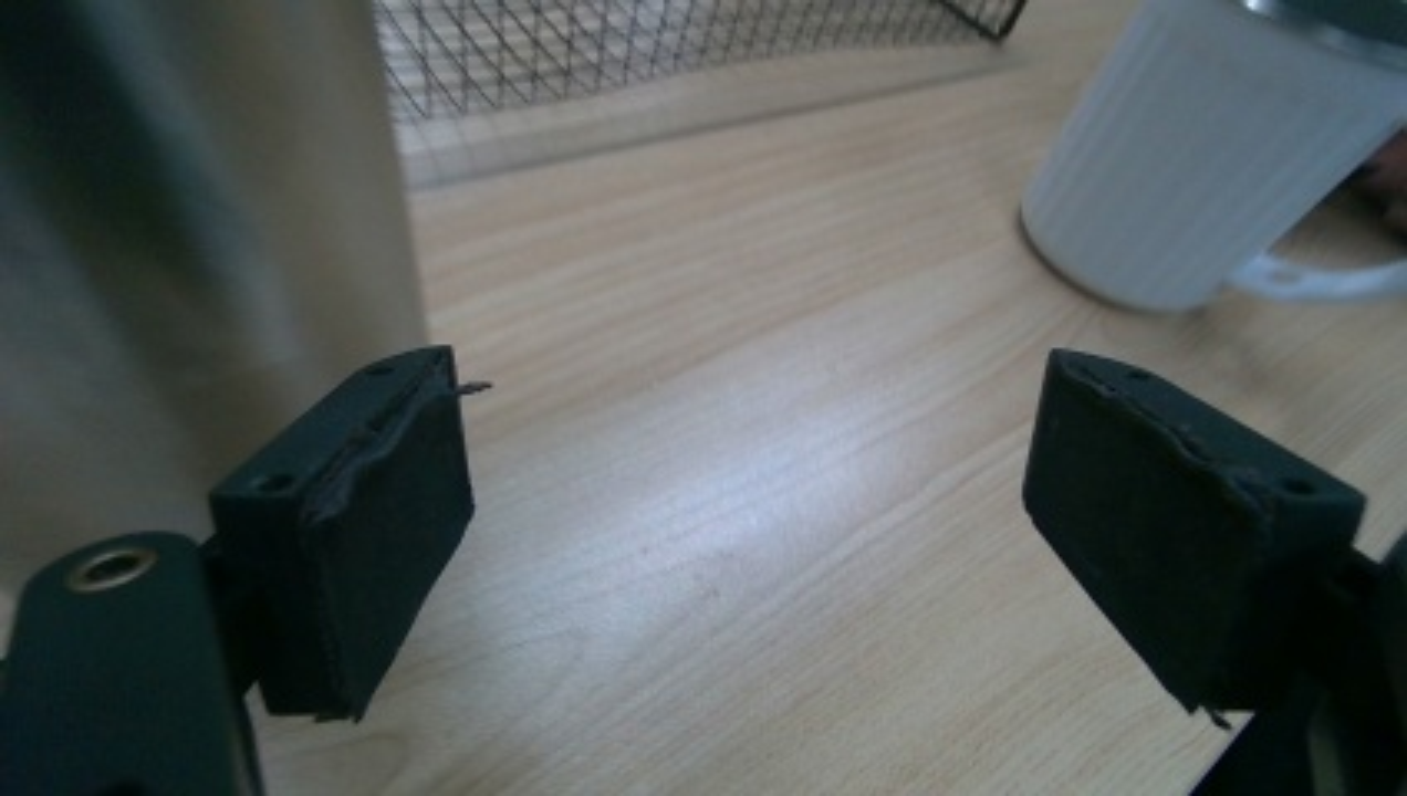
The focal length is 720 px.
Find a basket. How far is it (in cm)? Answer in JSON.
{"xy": [665, 51], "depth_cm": 32.4}
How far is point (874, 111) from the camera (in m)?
0.327
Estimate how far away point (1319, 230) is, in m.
0.333
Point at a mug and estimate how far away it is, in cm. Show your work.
Location: (1219, 160)
Opposite edges: (1093, 84), (1301, 214)
Size in pixels = √((1301 − 1093)² + (214 − 84)²) = 245 px
Real size ≈ 7.8 cm
Depth = focal length × real size ÷ size in pixels = 720 × 7.8 ÷ 245 = 22.9 cm
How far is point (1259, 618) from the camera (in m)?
0.068
